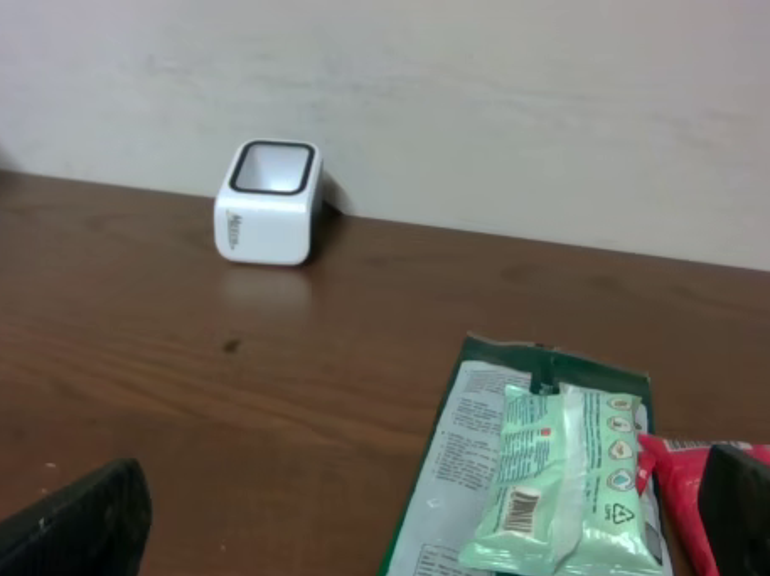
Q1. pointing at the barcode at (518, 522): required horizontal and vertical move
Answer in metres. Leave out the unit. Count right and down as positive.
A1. 0.048, 0.129

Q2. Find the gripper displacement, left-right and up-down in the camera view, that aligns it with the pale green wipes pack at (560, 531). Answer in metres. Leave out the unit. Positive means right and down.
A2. 0.065, 0.125

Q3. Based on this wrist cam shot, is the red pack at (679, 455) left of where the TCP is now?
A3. no

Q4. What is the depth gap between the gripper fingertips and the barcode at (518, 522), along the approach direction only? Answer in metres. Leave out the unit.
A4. 0.117

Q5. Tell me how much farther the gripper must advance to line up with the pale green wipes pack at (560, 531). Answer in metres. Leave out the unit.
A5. 0.109

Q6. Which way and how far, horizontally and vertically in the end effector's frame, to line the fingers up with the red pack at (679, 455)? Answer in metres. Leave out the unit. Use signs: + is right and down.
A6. 0.148, 0.134

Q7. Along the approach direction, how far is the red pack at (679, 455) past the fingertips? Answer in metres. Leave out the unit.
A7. 0.171

